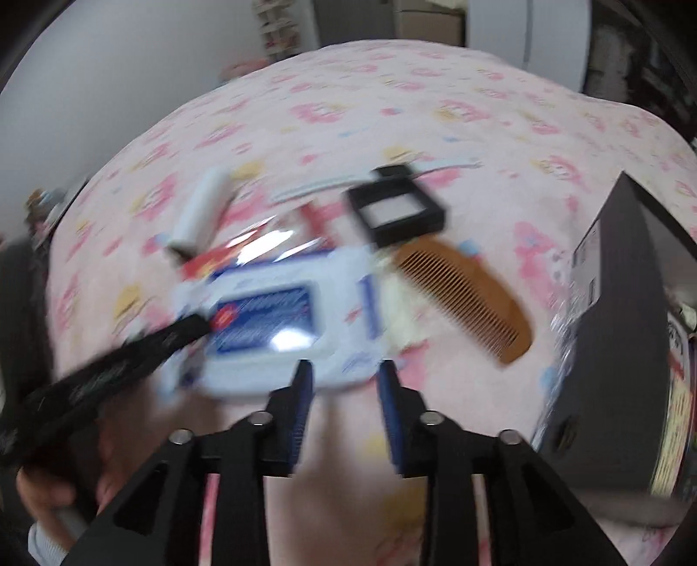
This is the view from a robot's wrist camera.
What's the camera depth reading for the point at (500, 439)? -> 6.2 cm.
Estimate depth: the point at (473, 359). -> 15.6 cm.
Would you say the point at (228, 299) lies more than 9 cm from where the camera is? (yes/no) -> Yes.
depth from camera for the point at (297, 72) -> 54.9 cm.
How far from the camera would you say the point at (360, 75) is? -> 47.0 cm.
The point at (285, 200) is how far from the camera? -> 24.8 cm.
